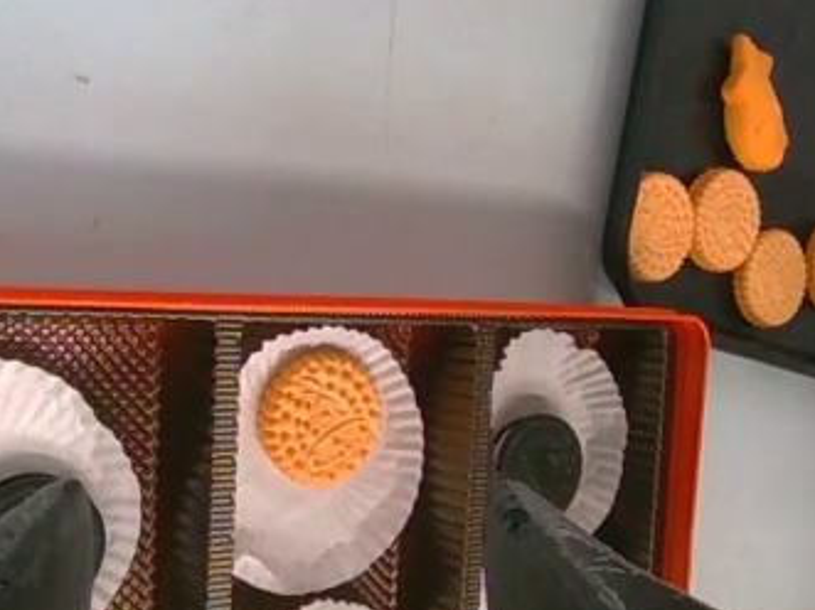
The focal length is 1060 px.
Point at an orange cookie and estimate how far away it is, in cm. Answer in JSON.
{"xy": [323, 409], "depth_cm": 37.8}
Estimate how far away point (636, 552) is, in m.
0.447
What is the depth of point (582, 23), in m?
0.452
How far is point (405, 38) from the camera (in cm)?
40.5
